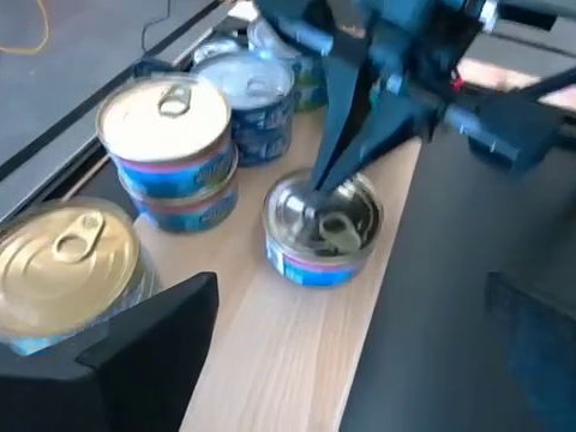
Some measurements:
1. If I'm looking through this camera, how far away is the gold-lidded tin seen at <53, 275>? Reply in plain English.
The gold-lidded tin seen at <53, 275> appears at a camera distance of 8.4 in.
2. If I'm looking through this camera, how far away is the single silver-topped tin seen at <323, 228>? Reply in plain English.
The single silver-topped tin seen at <323, 228> appears at a camera distance of 10.3 in.
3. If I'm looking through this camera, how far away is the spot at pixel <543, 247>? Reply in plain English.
The spot at pixel <543, 247> appears at a camera distance of 18.5 in.
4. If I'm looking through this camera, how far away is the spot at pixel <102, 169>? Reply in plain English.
The spot at pixel <102, 169> appears at a camera distance of 20.9 in.
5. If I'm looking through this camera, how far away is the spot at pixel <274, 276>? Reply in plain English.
The spot at pixel <274, 276> appears at a camera distance of 11.2 in.
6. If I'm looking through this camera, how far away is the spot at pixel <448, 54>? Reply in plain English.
The spot at pixel <448, 54> appears at a camera distance of 8.2 in.
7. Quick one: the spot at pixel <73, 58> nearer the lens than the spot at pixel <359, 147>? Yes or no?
No.
